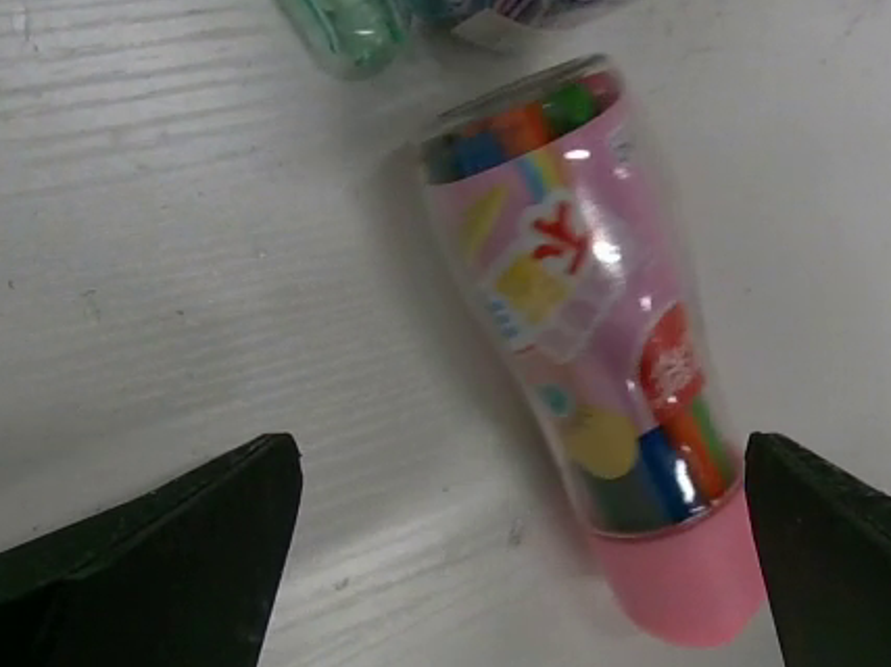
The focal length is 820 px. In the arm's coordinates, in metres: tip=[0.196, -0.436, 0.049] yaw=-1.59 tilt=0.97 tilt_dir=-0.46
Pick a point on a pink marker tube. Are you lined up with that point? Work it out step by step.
Pink marker tube: pixel (549, 219)
Spot straight below the gripper: (430, 427)
Offset right in the image: about 0.005 m
Offset up in the image: about 0.042 m
Image right, in the arm's axes = (cos(yaw), sin(yaw)) = (cos(-1.59), sin(-1.59)) = (-0.019, -1.000)
Image up, in the arm's axes = (-sin(yaw), cos(yaw)) = (1.000, -0.019)
Move = offset right * image right + offset up * image up = 0.005 * (-0.019, -1.000) + 0.042 * (1.000, -0.019) = (0.042, -0.006) m
Target = tip + move = (0.196, -0.436) + (0.042, -0.006) = (0.238, -0.442) m
Length of the move = sqrt(0.042^2 + (-0.006)^2) = 0.042 m
Lined up (within 0.02 m)? 0.042 >= 0.02, so no
